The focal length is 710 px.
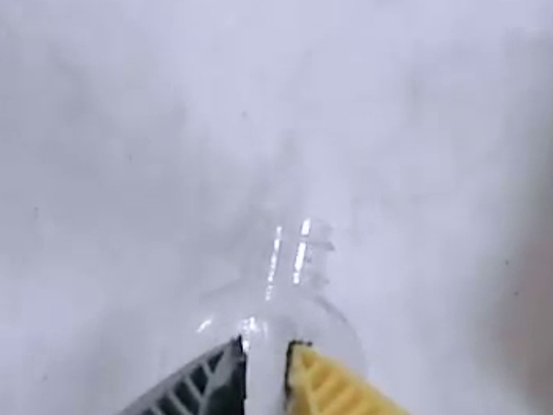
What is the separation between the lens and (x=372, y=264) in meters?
0.16

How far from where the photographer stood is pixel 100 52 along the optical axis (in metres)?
0.15

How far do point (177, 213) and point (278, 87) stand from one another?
35 millimetres

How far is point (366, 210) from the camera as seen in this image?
0.16 m

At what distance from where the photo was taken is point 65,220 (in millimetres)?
155

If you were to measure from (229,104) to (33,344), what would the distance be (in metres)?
0.07

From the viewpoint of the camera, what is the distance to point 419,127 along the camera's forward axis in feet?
0.52

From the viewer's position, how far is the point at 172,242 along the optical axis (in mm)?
156

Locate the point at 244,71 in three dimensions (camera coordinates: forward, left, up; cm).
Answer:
(15.6, 0.7, 2.9)

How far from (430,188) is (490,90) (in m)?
0.03

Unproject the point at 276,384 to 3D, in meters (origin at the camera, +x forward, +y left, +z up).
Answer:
(0.157, 0.000, -0.039)

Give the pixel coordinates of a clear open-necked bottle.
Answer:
[300, 256]

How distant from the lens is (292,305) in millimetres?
157

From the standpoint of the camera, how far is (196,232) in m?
0.16

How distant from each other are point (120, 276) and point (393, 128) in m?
0.07
